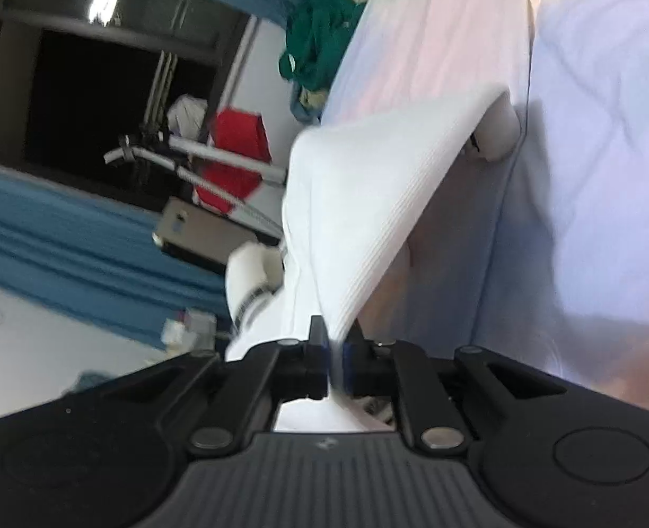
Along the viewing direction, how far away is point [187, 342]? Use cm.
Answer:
It's about 193.8 cm away.
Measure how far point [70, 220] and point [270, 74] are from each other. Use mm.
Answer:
Roughly 1363 mm.
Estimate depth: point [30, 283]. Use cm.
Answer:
Approximately 205.5 cm.
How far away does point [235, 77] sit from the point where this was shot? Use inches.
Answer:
It's roughly 63.7 in from the lens.
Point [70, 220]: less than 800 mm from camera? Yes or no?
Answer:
no
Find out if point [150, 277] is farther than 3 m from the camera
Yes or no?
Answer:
no
